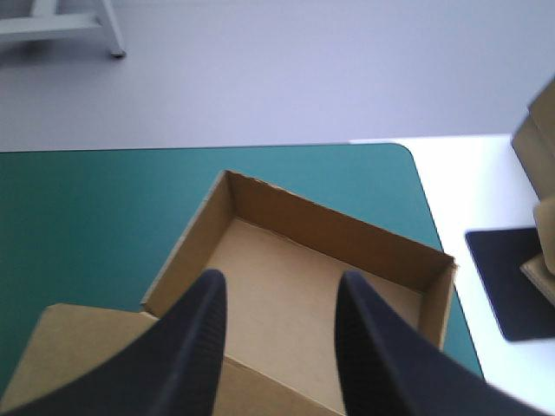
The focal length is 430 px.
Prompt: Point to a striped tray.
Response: Not visible.

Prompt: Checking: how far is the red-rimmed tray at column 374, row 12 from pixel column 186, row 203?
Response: Not in frame.

Prompt: Compute the depth of pixel column 34, row 210 in camera coordinates.
Response: Approximately 61.7 centimetres.

Prompt: Give a pixel on any tray, and its distance along the optical axis in cm.
Response: column 334, row 224, 51.8 centimetres

Prompt: How far do you reckon pixel column 257, row 185 is from pixel column 80, row 20?
Response: Approximately 61.1 centimetres.

